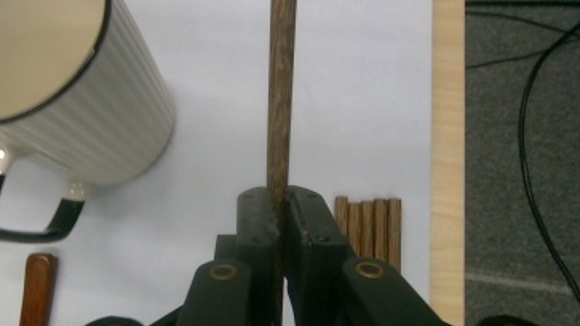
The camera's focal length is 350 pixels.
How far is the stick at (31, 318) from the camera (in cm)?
18.8
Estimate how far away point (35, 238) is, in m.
0.156
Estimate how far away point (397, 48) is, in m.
0.222
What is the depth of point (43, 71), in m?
0.126
